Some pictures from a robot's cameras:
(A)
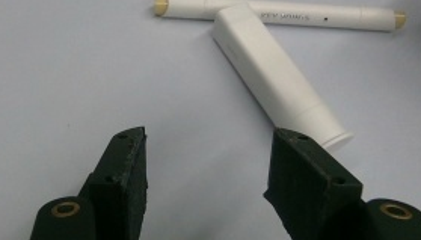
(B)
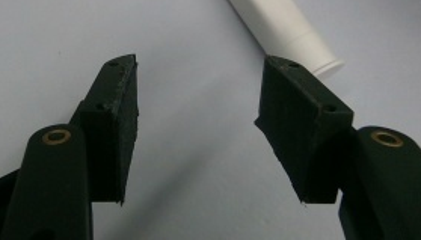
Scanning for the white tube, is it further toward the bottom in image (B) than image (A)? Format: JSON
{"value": "no"}
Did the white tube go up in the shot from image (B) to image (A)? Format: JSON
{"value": "no"}
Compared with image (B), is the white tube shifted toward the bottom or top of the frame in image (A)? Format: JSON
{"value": "bottom"}
